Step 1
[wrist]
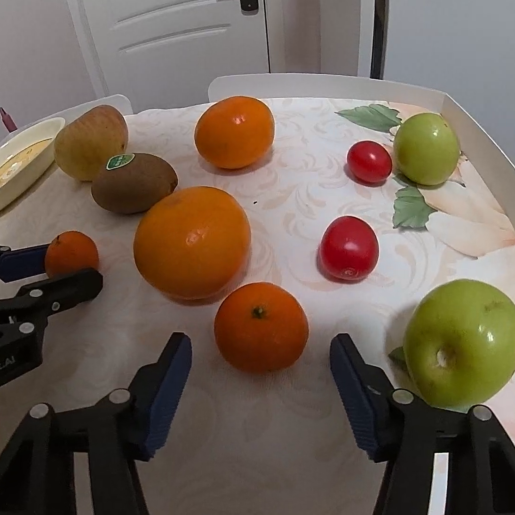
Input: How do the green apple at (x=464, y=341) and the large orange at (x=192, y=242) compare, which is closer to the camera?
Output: It looks like the green apple is nearer.
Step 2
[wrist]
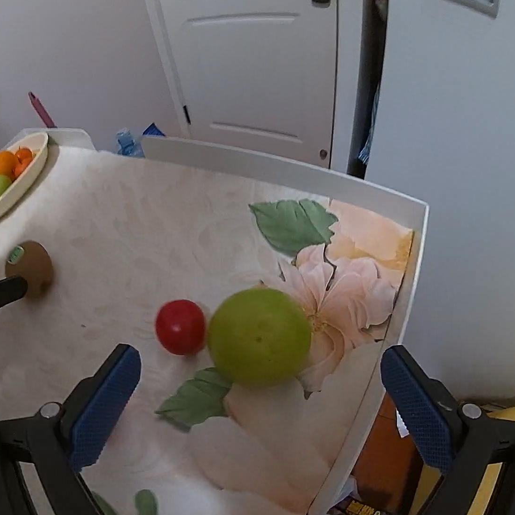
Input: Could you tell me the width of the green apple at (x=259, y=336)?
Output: I'd say 5.0 cm.
